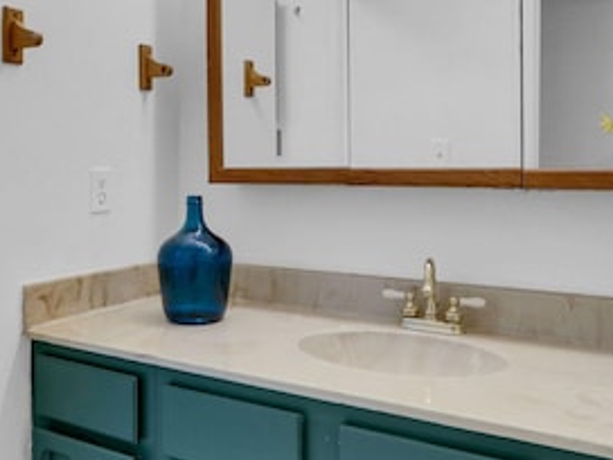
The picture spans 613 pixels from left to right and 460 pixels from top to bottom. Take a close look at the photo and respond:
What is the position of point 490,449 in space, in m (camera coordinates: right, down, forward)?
(0.26, 0.31, 1.05)

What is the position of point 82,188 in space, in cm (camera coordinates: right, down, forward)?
(-55, -11, 161)

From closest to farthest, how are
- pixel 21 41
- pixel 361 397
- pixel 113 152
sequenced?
pixel 361 397 < pixel 21 41 < pixel 113 152

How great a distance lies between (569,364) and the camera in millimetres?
1327

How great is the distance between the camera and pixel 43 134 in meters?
1.48

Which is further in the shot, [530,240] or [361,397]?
[530,240]

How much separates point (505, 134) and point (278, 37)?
2.09 ft

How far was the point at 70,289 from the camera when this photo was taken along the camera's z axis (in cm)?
158

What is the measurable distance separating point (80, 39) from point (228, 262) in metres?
0.64

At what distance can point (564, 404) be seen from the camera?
3.60 feet

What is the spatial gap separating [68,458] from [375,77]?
1.09m

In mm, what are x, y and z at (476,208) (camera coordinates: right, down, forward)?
(382, -56, 1553)

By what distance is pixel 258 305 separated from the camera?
5.92ft

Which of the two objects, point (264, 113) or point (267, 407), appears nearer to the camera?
point (267, 407)

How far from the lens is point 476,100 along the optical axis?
1500mm

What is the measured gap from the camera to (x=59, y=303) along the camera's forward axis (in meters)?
1.55

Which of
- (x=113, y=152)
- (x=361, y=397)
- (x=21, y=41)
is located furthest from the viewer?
(x=113, y=152)

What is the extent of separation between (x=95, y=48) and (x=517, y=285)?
113cm

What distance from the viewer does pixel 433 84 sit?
155cm

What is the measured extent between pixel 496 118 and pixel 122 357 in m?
0.93

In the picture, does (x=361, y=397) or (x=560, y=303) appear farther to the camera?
(x=560, y=303)

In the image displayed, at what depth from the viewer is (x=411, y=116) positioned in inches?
62.1

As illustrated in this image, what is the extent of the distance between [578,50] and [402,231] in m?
0.56
